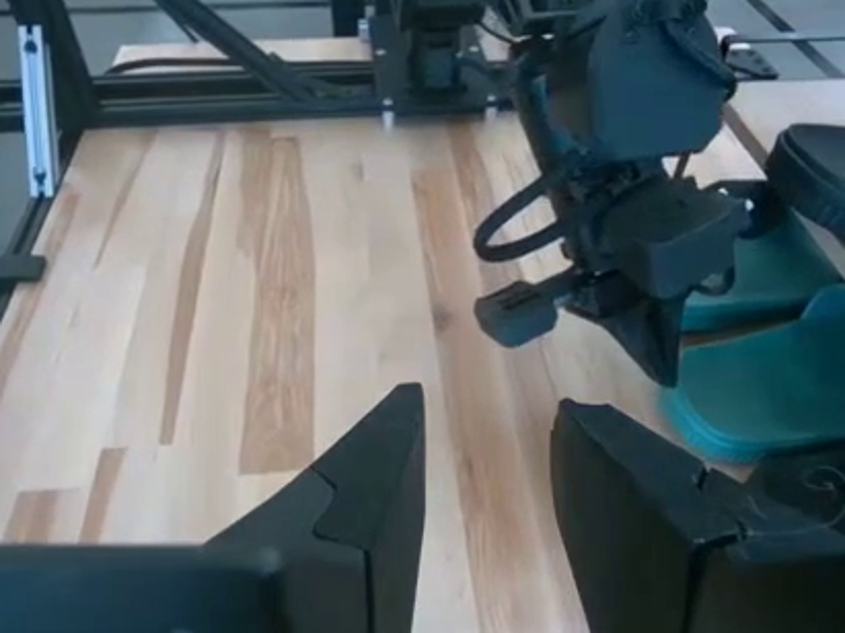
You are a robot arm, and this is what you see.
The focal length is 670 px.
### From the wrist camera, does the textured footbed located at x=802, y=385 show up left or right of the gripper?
right

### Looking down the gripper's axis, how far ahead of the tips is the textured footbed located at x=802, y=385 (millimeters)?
approx. 287 millimeters

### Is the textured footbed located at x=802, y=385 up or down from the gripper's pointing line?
down

